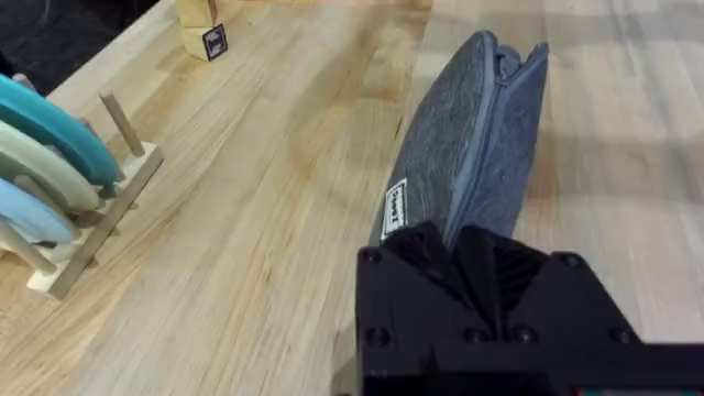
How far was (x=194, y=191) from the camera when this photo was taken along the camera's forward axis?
302 millimetres

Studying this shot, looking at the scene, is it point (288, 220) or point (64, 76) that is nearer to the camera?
point (288, 220)

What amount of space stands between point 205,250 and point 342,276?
9.5cm

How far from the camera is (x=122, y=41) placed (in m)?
0.421

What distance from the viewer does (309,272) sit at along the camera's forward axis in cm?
26.4

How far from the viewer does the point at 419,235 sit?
0.162m

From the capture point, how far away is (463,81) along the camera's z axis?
256mm

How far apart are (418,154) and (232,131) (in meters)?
0.177

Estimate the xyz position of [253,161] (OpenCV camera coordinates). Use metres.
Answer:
(-0.077, -0.033, 0.323)

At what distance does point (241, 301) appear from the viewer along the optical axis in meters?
0.250

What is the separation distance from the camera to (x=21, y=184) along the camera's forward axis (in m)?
0.206

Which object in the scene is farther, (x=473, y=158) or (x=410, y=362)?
(x=473, y=158)

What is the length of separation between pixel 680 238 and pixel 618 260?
0.057 metres

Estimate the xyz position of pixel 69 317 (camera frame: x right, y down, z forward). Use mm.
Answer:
(-167, 69, 240)

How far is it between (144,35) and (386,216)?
36.1cm

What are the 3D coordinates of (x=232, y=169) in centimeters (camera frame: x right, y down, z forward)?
(-9.2, -2.5, 31.7)

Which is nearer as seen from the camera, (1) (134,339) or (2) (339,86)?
(1) (134,339)

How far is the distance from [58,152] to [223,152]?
0.119 metres

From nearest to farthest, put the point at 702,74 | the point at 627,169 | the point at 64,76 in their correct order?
the point at 627,169 < the point at 702,74 < the point at 64,76

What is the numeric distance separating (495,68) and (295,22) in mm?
285

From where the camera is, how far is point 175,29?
439 mm

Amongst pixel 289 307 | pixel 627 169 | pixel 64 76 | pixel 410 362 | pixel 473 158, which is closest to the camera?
pixel 410 362

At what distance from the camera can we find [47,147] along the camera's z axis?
223 mm
